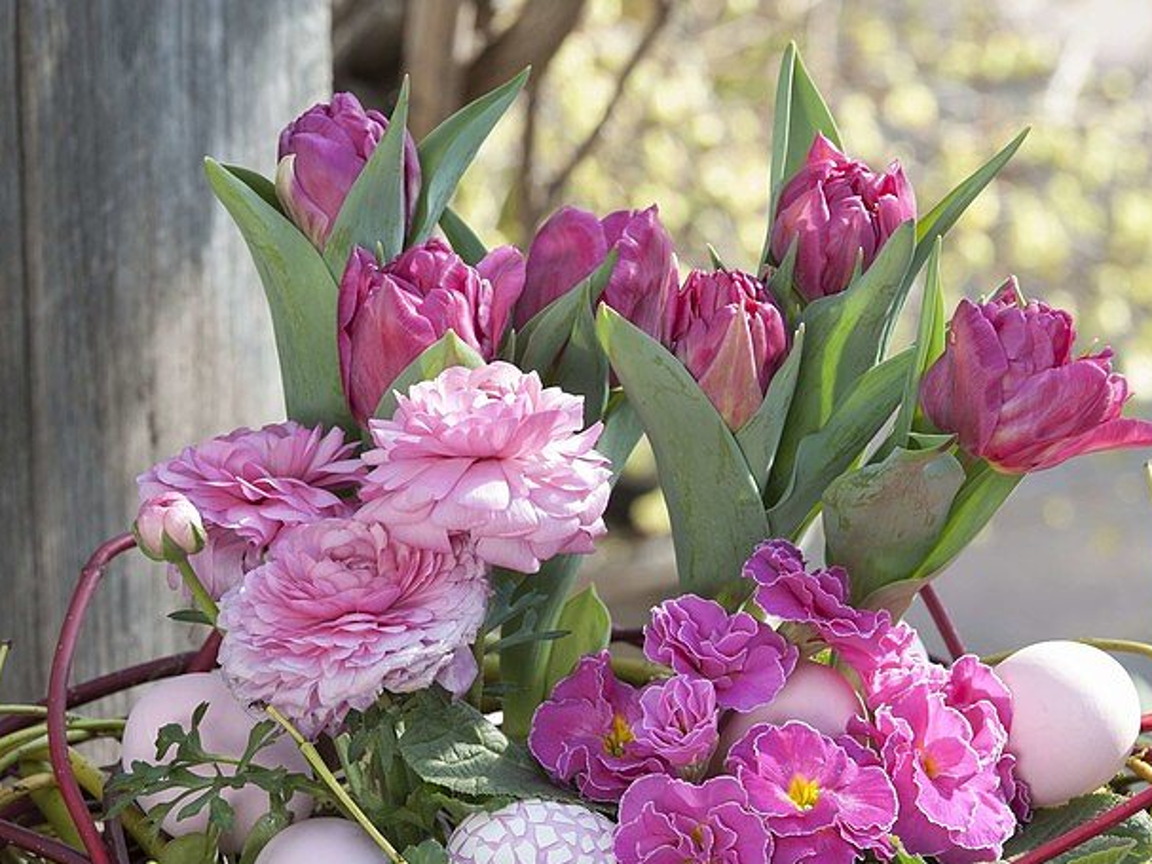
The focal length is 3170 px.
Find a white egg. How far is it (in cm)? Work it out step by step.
Location: (215, 739)
Endpoints: (145, 690), (293, 815)
Size in pixels = sqrt((293 - 145)^2 + (815 - 690)^2) = 194 px
Real size ≈ 5.6 cm
Depth = focal length * real size / size in pixels = 3170 * 5.6 / 194 = 91.5 cm
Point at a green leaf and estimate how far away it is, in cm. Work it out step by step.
Location: (687, 458)
Endpoints: (604, 306), (737, 582)
Size in pixels = sqrt((737 - 604)^2 + (582 - 306)^2) = 306 px
Real size ≈ 8.5 cm
Depth = focal length * real size / size in pixels = 3170 * 8.5 / 306 = 88.1 cm
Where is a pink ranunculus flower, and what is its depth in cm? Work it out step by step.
Location: (350, 621)
Endpoints: (219, 648), (490, 589)
Size in pixels = sqrt((490 - 219)^2 + (648 - 589)^2) = 277 px
Real size ≈ 7.3 cm
Depth = focal length * real size / size in pixels = 3170 * 7.3 / 277 = 83.5 cm
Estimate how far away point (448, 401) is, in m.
0.82
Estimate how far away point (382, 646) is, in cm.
83.1
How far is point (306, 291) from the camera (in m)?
0.90
